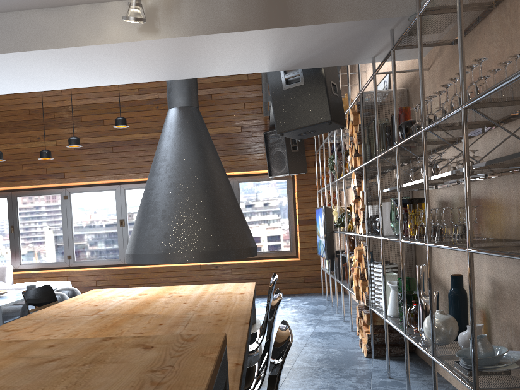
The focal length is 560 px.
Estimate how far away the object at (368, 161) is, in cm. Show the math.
Endpoints: (355, 162), (379, 158)
Actual span ~ 20.0 cm
Span in the image = sqrt((379 - 355)**2 + (162 - 158)**2) = 24 px
Distance from the camera = focal length * actual span / span in the image = 560 * 20.0 / 24 = 466.7 cm
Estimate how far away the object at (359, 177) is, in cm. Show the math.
Endpoints: (352, 184), (393, 184)
Actual span ~ 34.2 cm
Span in the image = 393 - 352 = 41 px
Distance from the camera = focal length * actual span / span in the image = 560 * 34.2 / 41 = 467.1 cm
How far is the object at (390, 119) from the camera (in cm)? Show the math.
Endpoints: (349, 113), (393, 120)
Actual span ~ 36.8 cm
Span in the image = sqrt((393 - 349)**2 + (120 - 113)**2) = 45 px
Distance from the camera = focal length * actual span / span in the image = 560 * 36.8 / 45 = 458.0 cm
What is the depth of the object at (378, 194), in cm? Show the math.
Endpoints: (355, 194), (396, 193)
Actual span ~ 33.2 cm
Span in the image = sqrt((396 - 355)**2 + (194 - 193)**2) = 41 px
Distance from the camera = focal length * actual span / span in the image = 560 * 33.2 / 41 = 453.5 cm
